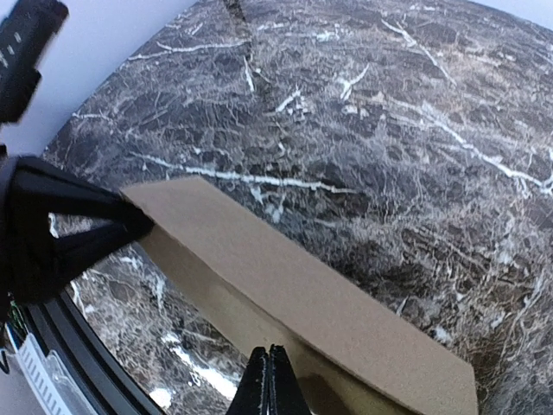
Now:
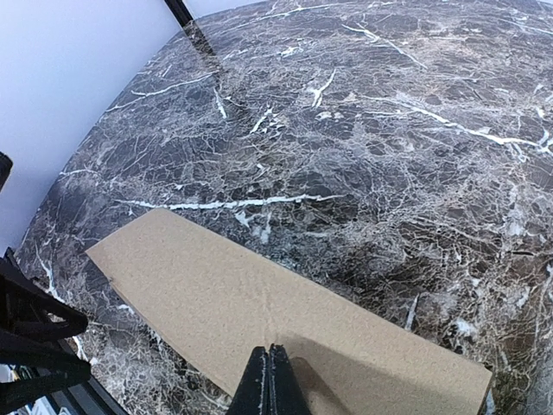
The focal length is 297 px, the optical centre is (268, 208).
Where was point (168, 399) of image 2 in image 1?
[161, 355]
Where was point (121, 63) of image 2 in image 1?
[150, 13]
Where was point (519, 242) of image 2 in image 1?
[505, 270]
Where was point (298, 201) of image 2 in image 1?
[313, 189]
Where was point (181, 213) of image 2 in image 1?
[197, 177]
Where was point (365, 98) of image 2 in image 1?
[393, 101]
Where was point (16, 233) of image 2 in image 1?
hidden
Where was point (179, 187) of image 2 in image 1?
[197, 151]
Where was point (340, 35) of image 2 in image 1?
[377, 31]
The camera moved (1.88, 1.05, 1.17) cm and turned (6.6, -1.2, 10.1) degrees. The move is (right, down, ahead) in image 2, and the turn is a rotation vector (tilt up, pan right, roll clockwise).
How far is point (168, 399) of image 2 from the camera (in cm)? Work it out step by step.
Same point in image 1: (161, 355)
Lens distortion: too large to triangulate
Estimated depth ≈ 19.0 cm
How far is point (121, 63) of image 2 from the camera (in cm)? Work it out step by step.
Same point in image 1: (150, 13)
Lens distortion: too large to triangulate
Estimated depth ≈ 58.1 cm
